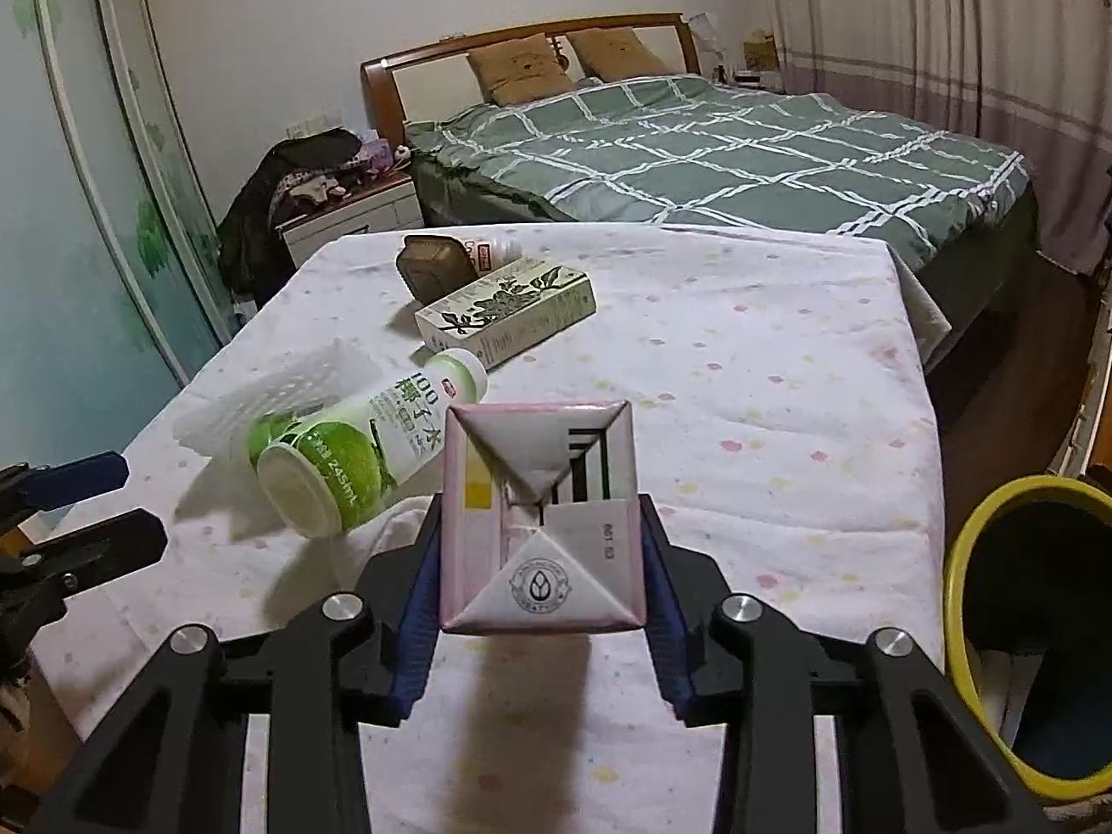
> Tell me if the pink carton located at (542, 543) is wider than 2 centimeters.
Yes
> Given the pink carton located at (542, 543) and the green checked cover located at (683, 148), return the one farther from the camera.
The green checked cover
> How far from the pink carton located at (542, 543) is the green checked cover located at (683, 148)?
1.606 meters
